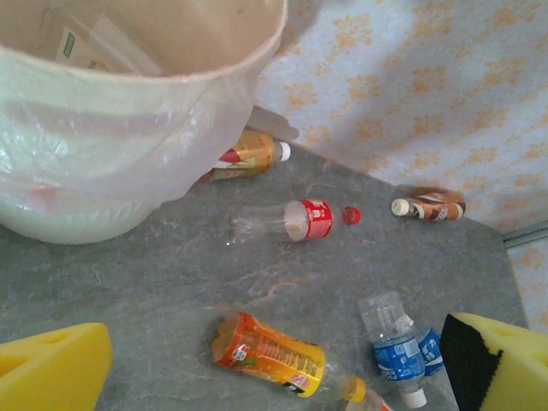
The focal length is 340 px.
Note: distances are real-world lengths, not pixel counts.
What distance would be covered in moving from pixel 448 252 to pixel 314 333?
0.403 meters

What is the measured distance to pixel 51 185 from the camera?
218 millimetres

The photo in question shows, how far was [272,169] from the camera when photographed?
57.2cm

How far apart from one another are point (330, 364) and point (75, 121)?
15.32 inches

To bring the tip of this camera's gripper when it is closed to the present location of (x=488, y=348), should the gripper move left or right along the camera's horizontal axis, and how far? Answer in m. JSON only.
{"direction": "right", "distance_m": 0.046}

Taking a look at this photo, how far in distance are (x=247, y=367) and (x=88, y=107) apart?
31.9cm

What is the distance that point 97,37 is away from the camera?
1.142 ft

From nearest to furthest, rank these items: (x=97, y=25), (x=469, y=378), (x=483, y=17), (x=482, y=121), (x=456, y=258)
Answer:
(x=469, y=378), (x=97, y=25), (x=483, y=17), (x=482, y=121), (x=456, y=258)

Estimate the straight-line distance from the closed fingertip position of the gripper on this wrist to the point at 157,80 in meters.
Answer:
0.124

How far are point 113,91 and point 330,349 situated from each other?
17.89 inches

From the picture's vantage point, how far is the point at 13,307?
0.334 metres

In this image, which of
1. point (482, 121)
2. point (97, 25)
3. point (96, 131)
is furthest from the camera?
point (482, 121)

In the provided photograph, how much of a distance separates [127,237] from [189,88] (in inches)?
11.69

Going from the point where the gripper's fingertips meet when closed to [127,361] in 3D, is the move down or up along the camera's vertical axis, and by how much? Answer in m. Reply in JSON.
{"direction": "down", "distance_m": 0.134}

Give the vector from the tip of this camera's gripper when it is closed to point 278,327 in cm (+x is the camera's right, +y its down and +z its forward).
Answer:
(1.1, 13.2, 36.8)

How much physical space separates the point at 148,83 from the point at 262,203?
1.264 feet

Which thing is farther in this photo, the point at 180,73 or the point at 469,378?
the point at 180,73

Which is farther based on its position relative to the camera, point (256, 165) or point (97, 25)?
point (256, 165)

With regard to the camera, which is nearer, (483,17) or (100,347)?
(100,347)

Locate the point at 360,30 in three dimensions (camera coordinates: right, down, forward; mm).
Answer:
(118, -229, 434)

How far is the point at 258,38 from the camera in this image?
0.877 ft

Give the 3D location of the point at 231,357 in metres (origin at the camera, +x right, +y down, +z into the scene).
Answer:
(-0.042, 0.164, 0.365)

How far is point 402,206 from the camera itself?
658mm

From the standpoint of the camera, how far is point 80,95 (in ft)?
0.488

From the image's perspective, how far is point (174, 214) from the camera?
0.455 meters

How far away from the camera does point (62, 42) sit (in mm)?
330

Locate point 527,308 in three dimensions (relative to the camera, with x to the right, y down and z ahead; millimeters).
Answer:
(618, 245, 799)
